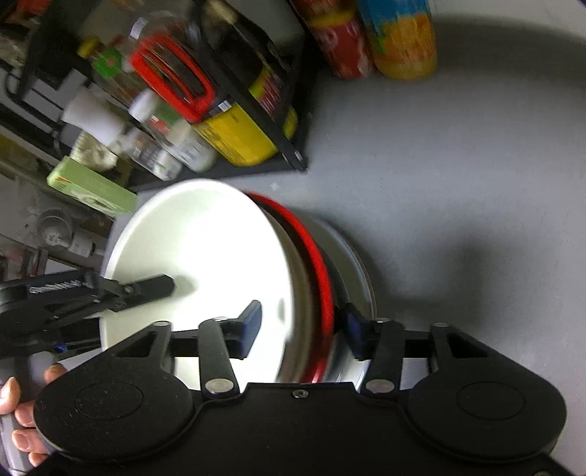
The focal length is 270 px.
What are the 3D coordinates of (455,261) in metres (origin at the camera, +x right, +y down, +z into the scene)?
(0.123, 0.015, 0.192)

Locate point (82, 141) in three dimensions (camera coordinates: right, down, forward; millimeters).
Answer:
(-400, -186, 353)

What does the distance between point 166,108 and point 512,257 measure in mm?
376

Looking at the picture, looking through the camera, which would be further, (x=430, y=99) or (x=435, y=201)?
(x=430, y=99)

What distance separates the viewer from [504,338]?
15.6cm

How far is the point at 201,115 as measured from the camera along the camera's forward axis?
8.49 inches

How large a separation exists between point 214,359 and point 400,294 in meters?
0.171

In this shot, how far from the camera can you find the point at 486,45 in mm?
224

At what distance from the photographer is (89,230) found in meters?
1.043

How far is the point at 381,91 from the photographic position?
0.271 m

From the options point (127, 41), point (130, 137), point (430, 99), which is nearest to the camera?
point (127, 41)

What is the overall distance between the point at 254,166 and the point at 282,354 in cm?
22.2

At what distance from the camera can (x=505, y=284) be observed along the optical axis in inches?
6.59

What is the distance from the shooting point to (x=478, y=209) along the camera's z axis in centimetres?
19.4

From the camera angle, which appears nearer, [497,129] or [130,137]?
[497,129]

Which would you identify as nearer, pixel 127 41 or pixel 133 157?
pixel 127 41

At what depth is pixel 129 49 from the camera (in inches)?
5.71

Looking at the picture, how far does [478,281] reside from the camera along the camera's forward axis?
17.9 centimetres

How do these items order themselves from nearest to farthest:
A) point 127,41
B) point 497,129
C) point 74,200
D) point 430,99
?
1. point 127,41
2. point 497,129
3. point 430,99
4. point 74,200

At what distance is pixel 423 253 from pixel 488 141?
134 millimetres

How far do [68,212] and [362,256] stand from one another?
1.337 m

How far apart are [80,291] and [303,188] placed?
220mm

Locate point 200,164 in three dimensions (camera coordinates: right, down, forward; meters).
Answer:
(-0.130, -0.102, 0.325)
